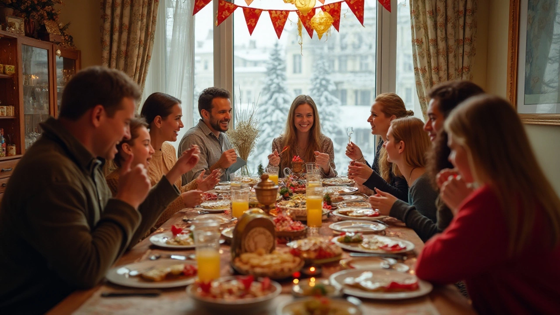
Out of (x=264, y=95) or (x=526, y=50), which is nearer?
(x=526, y=50)

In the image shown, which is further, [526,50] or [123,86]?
[526,50]

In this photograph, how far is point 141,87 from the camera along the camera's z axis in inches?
195

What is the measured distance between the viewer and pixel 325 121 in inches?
212

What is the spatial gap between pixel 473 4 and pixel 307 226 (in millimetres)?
3790

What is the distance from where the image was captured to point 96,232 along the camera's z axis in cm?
143

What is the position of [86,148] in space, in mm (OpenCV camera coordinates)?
(-639, -31, 1611)

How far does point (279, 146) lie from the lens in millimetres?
4801

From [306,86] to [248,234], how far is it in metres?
4.02

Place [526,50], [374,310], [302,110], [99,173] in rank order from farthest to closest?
[302,110]
[526,50]
[99,173]
[374,310]

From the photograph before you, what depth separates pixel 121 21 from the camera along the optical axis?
500 cm

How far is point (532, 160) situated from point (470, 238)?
0.88 feet

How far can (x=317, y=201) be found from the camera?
2.19m

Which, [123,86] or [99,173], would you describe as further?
[99,173]

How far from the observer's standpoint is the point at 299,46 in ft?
17.4

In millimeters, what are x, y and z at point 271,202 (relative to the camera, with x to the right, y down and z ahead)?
(-37, 195, 2104)

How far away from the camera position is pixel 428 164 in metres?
2.05

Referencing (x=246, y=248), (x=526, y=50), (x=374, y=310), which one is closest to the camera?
(x=374, y=310)

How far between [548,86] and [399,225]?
221 cm

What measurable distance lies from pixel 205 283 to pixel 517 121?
0.92m

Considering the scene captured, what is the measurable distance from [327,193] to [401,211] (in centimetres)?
64

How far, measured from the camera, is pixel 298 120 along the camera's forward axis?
4.75 metres

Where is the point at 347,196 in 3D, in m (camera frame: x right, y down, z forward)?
(0.43, 0.25, 3.12)
